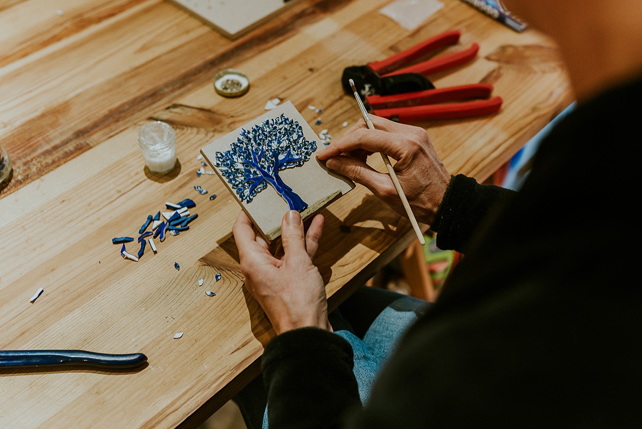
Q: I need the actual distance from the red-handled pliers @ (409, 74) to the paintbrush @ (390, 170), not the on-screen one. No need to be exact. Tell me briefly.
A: Roughly 169 mm.
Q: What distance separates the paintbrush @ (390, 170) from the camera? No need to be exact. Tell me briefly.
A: Looks like 608 mm.
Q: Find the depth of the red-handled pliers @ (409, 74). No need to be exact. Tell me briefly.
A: The camera is 726 mm from the red-handled pliers @ (409, 74).
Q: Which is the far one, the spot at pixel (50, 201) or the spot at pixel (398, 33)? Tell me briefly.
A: It's the spot at pixel (398, 33).
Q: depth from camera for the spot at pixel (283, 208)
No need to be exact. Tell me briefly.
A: 593 mm.
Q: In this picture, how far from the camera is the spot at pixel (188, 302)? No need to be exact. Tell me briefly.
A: 584 mm.
